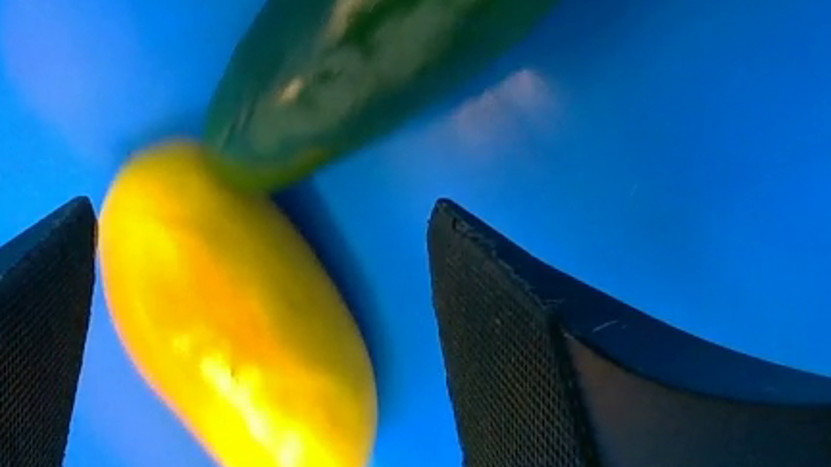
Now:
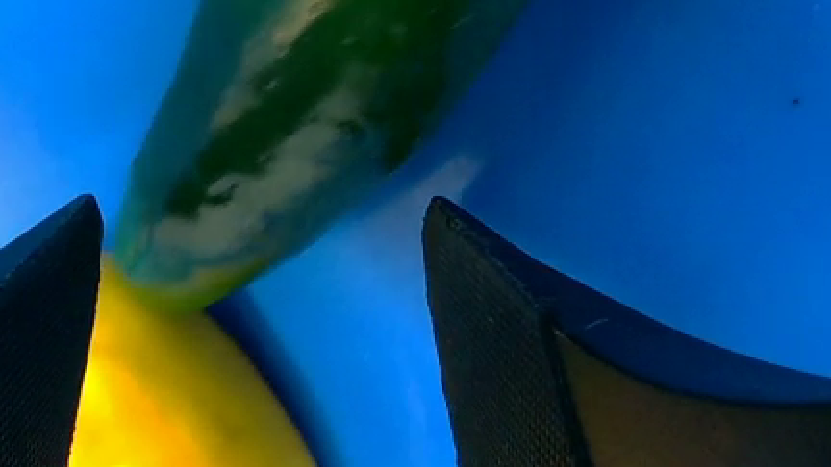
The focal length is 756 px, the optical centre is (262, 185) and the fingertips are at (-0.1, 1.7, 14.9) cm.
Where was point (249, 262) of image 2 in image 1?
[320, 155]
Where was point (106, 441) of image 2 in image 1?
[181, 300]
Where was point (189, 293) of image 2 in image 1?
[264, 177]
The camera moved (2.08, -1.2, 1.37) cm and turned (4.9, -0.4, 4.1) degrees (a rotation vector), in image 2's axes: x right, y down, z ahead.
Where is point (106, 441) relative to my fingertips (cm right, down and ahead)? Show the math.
Same point in image 1: (181, 300)
Lens distortion: small
Without the rotation = (181, 300) rotated by (-4.9, 0.4, -4.1) degrees = (196, 372)
Shift in x = 196 - 106 = 90 px
Pixels from centre = 196 - 262 = -66 px
Depth = (focal length * move right - pixels from centre * move ahead) / shift = (756 * 2.08 - (-66) * 1.37) / 90 = (1572.48 - (-90.42)) / 90 = 1662.9 / 90 = 18.5 cm
Right of the camera = (x - centre x) * depth / focal length = (106 - 262) * 18.5 / 756 = -3.8 cm
Down from the camera = (y - centre y) * depth / focal length = (441 - 185) * 18.5 / 756 = 6.3 cm
From the fingertips = (right, down, depth) - fingertips = (-3.8, 6.3, 18.5) - (-0.1, 1.7, 14.9) = (-3.7, 4.6, 3.6) cm
Would the fingertips close on that exact spot? no
